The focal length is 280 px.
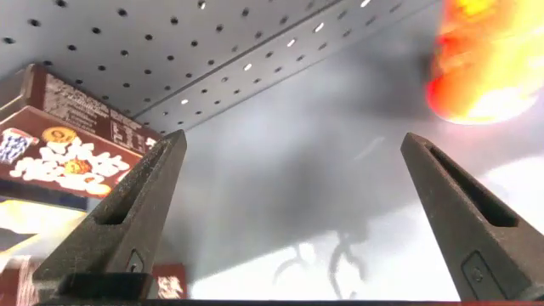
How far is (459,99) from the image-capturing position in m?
0.187

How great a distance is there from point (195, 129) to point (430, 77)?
24.3 cm

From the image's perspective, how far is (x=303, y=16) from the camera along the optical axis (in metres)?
0.237

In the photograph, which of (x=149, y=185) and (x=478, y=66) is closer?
(x=149, y=185)

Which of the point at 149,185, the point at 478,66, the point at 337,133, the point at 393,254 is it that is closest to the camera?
the point at 149,185

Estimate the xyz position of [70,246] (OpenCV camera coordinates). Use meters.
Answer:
(-0.051, 0.023, 0.068)

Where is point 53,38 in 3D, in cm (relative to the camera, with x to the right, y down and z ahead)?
(-15.4, -8.1, 19.1)

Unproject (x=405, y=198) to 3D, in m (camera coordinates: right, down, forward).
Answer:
(0.106, 0.035, 0.215)

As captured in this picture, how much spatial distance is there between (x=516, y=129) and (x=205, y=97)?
0.271 meters

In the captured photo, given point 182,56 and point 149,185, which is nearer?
point 149,185

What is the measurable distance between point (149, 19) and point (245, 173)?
0.153 meters

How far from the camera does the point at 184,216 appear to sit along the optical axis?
0.282 m

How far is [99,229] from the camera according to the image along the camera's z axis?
7.3 cm

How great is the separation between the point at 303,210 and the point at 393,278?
8.5cm

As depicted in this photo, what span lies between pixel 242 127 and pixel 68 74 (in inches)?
6.15

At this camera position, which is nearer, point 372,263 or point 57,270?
point 57,270

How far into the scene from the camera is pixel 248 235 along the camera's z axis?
0.250 metres

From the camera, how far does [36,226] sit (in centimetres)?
31.5

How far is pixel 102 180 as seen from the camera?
269 mm

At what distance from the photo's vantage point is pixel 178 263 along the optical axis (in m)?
0.254

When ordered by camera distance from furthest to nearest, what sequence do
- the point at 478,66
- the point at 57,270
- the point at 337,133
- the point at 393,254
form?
the point at 337,133 > the point at 393,254 > the point at 478,66 > the point at 57,270

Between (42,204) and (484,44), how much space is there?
0.401 metres

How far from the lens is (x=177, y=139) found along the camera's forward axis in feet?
0.381
